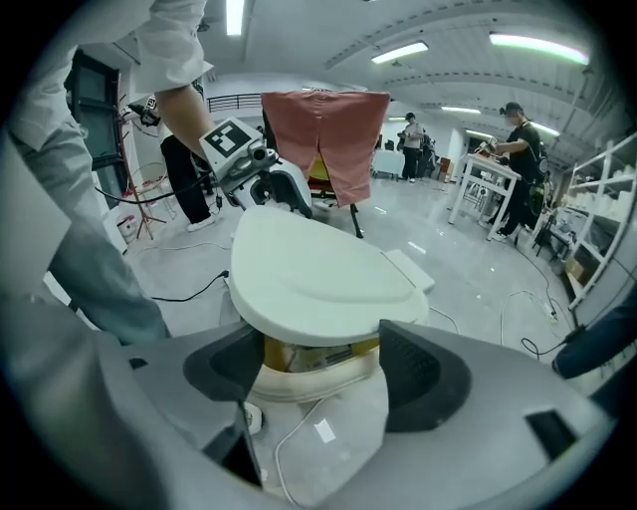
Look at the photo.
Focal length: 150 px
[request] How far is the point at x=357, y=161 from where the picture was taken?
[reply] 76.5 centimetres.
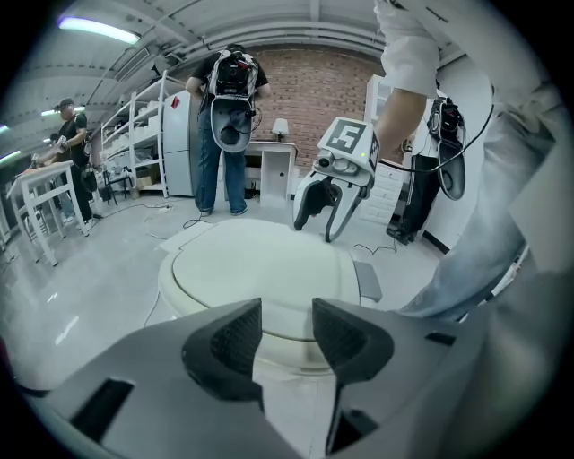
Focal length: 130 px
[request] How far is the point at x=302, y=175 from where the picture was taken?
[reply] 197.1 centimetres.
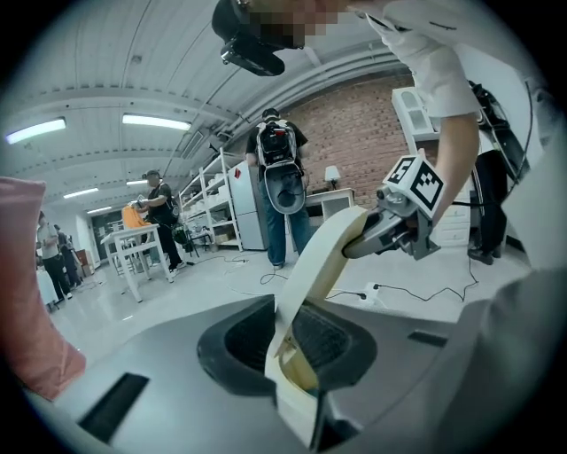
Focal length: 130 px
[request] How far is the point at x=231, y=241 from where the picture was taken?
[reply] 271.6 centimetres.
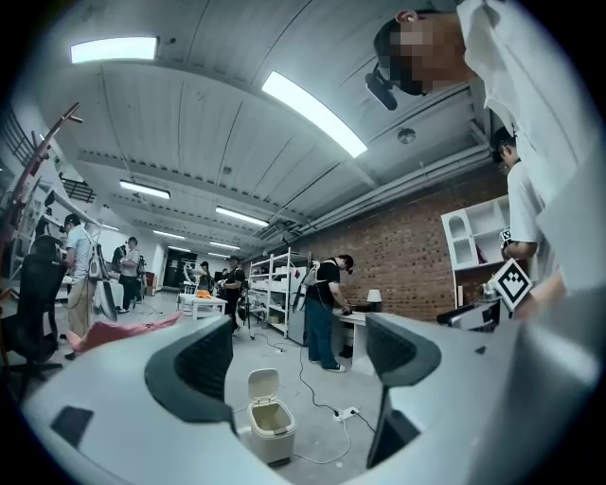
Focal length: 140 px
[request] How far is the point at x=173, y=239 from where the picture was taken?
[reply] 434.1 centimetres.
